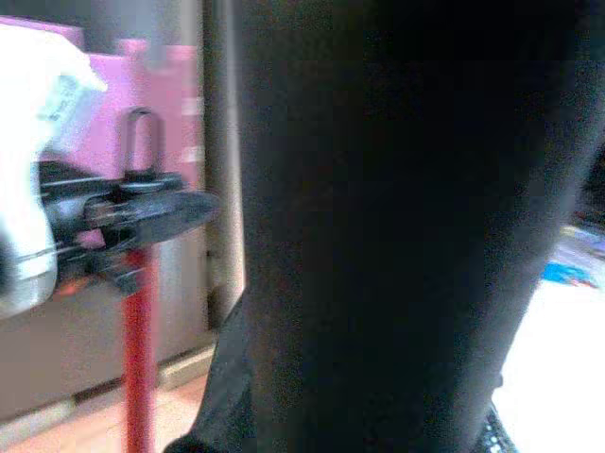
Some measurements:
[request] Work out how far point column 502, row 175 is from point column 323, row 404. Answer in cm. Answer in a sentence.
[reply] The distance of point column 502, row 175 from point column 323, row 404 is about 4.3 cm.
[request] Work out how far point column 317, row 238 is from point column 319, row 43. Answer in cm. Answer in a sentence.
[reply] The distance of point column 317, row 238 from point column 319, row 43 is about 2.5 cm.
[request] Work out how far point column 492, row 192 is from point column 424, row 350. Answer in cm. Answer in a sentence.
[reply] The distance of point column 492, row 192 from point column 424, row 350 is about 2.5 cm.
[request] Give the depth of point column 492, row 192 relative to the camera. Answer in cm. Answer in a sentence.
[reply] In this image, the depth of point column 492, row 192 is roughly 4.7 cm.
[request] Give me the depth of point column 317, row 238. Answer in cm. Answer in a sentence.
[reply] From the lens, point column 317, row 238 is about 5.4 cm away.
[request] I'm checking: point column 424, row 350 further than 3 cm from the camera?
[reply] yes
